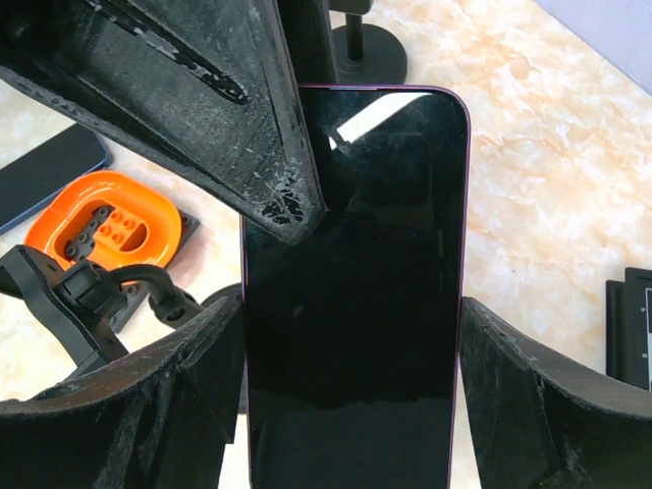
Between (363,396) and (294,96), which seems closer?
(294,96)

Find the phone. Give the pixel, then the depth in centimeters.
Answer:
(356, 285), 13.8 centimeters

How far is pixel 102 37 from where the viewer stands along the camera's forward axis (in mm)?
99

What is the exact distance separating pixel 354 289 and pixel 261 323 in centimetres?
3.2

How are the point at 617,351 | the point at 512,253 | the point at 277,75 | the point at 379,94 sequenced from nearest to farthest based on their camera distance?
the point at 277,75
the point at 379,94
the point at 617,351
the point at 512,253

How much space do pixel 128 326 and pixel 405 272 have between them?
1.171 feet

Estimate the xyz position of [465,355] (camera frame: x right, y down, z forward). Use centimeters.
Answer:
(4.3, 3.4, 13.4)

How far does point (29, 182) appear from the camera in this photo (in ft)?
1.601

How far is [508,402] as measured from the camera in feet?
0.310

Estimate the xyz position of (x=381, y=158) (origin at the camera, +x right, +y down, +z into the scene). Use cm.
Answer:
(1.7, -2.6, 13.2)

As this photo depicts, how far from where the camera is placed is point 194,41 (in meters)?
0.097

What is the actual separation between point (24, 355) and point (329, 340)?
0.402 meters

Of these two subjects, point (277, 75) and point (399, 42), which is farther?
point (399, 42)

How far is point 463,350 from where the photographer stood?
0.454 ft

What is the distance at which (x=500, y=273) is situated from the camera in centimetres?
38.5

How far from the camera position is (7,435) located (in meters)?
0.051

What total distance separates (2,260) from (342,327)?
0.167 meters

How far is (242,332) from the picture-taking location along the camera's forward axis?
13.9 cm
